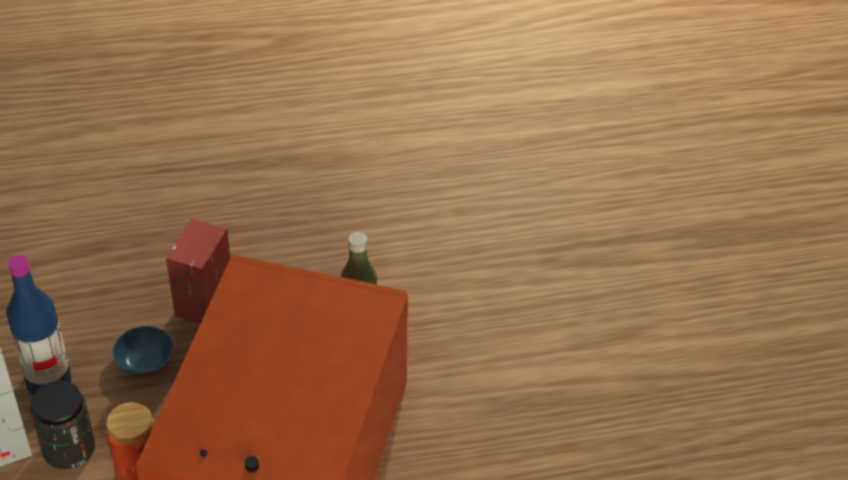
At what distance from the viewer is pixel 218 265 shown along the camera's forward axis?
276.0 cm

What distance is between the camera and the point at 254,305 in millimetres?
2542

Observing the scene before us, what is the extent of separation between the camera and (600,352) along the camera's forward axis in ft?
9.12

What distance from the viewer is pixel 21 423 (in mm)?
2556

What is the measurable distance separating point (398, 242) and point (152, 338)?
478 millimetres

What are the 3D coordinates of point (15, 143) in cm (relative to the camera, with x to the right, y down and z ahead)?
(-77.6, -18.3, 309.5)

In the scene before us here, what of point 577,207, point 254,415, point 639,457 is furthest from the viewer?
point 577,207

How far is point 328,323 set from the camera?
2.52m

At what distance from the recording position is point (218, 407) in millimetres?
2411

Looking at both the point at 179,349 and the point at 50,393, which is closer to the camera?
the point at 50,393

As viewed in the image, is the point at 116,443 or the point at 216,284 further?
the point at 216,284

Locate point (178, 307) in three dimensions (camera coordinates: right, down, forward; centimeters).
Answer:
(-42.1, 11.6, 279.4)

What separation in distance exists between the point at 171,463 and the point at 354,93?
1.07 metres

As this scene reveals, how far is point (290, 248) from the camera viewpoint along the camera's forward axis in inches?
115.27

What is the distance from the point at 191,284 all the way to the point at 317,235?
30.6 centimetres

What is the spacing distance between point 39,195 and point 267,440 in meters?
0.88

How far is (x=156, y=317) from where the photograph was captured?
2818 mm

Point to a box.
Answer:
[197, 268]
